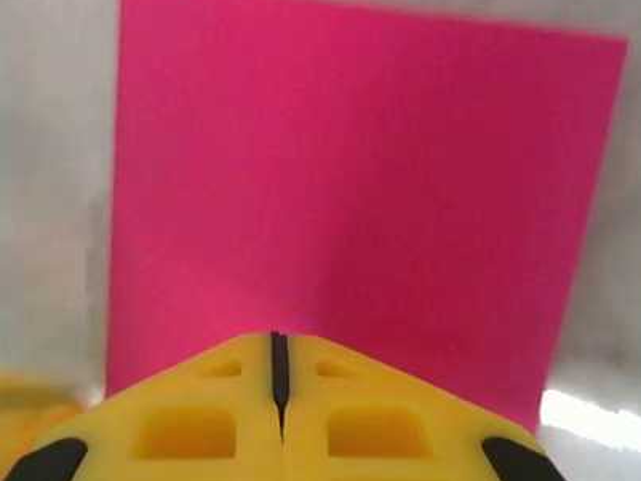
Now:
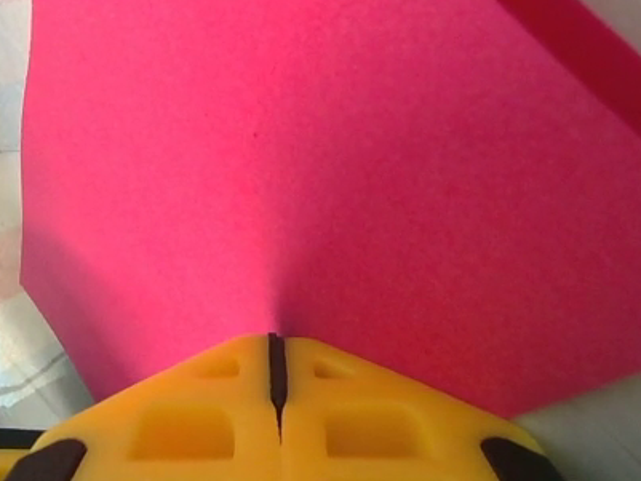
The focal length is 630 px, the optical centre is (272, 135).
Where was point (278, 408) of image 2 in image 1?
on the gripper
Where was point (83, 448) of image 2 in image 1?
on the gripper
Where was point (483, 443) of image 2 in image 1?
on the gripper
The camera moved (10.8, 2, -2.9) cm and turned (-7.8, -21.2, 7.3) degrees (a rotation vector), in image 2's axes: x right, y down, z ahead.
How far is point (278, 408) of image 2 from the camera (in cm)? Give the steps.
Same point in image 1: it moves with the camera, so can't triangulate
Depth ≈ 6.9 cm
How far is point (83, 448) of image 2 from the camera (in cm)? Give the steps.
Same point in image 1: it moves with the camera, so can't triangulate
Depth ≈ 6.2 cm
